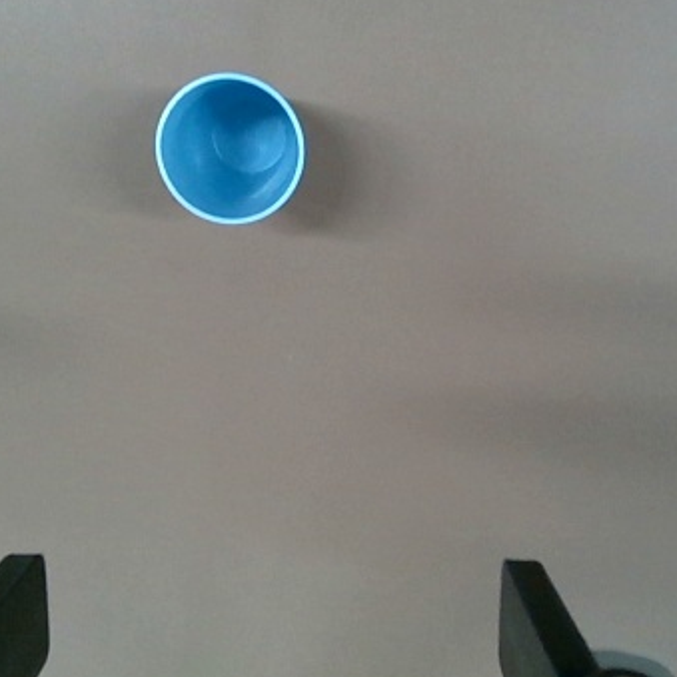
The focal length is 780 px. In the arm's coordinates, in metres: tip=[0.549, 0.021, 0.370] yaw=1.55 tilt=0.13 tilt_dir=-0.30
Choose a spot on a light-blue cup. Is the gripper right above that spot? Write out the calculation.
Light-blue cup: pixel (232, 140)
Going straight down, the gripper lands at: (330, 251)
Offset right in the picture ≈ -0.062 m
Offset up in the picture ≈ 0.074 m
Picture right, in the arm's axes = (cos(yaw), sin(yaw)) = (cos(1.55), sin(1.55)) = (0.021, 1.000)
Picture up, in the arm's axes = (-sin(yaw), cos(yaw)) = (-1.000, 0.021)
Move = offset right · picture right + offset up · picture up = -0.062 · (0.021, 1.000) + 0.074 · (-1.000, 0.021) = (-0.075, -0.060) m
Goal = tip + move = (0.549, 0.021) + (-0.075, -0.060) = (0.474, -0.039) m
Length of the move = √((-0.075)² + (-0.060)²) = 0.096 m
Lined up (within 0.02 m)? 0.096 ≥ 0.02, so no
